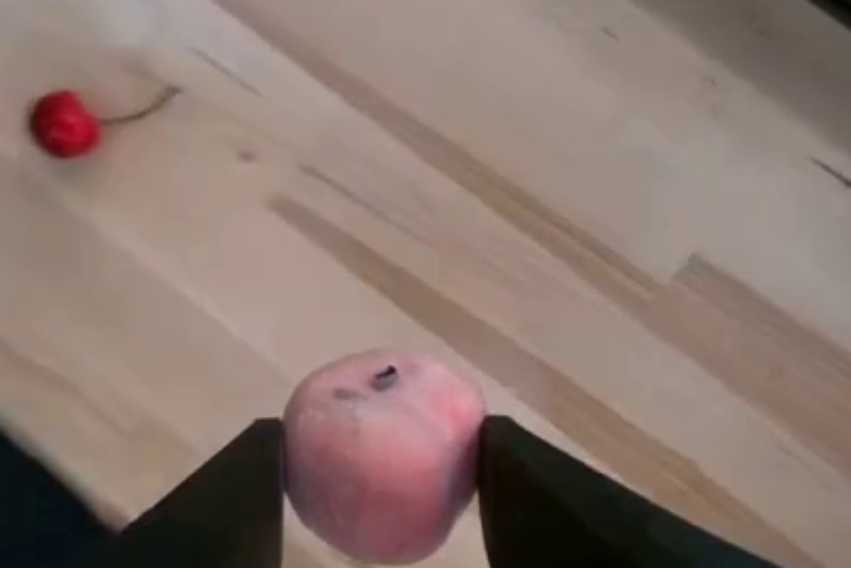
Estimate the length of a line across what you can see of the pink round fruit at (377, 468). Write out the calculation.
Real size ≈ 3.3 cm
Opposite edges: (367, 563), (390, 349)
Size in pixels = √((390 − 367)² + (563 − 349)²) = 215 px
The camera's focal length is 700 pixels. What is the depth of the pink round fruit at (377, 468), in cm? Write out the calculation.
Distance = focal length × real size / size in pixels = 700 × 3.3 / 215 = 10.7 cm
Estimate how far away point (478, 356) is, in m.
0.237
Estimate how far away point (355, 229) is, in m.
0.237
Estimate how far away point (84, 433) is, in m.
0.278
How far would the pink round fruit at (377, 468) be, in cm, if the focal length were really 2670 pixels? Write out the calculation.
Distance = focal length × real size / size in pixels = 2670 × 3.3 / 215 = 41.0 cm
